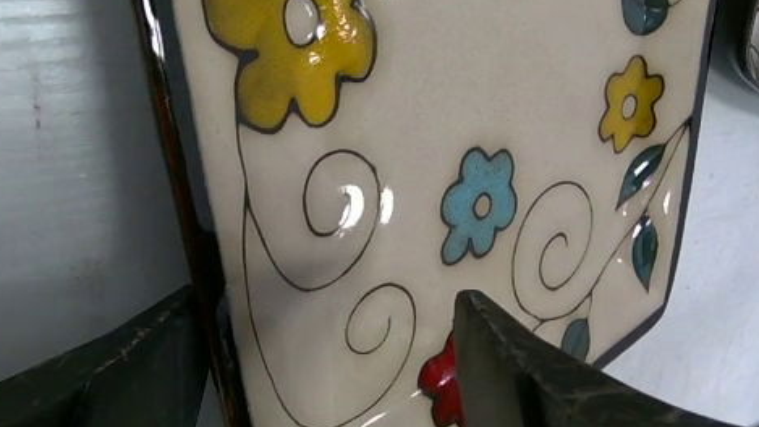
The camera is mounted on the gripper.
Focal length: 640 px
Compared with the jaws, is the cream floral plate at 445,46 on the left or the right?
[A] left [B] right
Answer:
[B]
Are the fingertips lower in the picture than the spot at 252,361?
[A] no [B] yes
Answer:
[A]
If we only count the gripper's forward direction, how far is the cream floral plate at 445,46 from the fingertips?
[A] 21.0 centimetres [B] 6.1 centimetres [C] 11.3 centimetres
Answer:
[B]
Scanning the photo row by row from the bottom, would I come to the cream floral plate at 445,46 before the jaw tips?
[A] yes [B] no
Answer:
[B]
